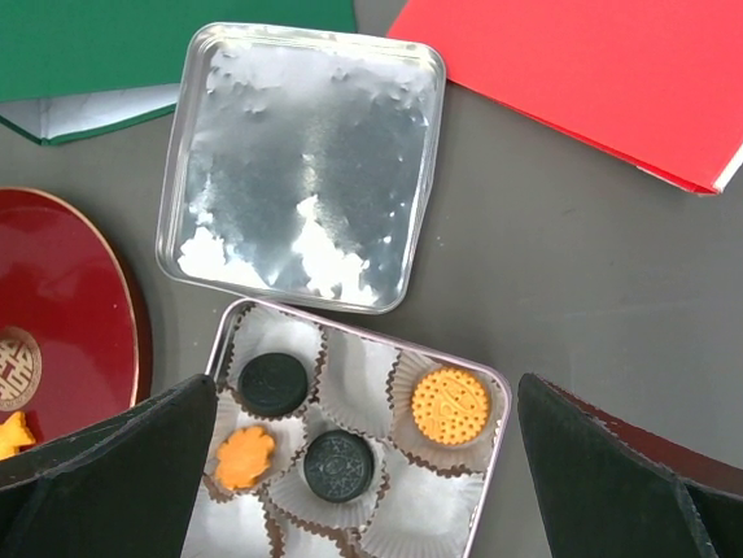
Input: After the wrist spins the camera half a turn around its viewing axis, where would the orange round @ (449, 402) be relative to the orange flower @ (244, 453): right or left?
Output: Left.
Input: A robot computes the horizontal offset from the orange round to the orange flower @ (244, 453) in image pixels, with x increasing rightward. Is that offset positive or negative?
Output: Negative.
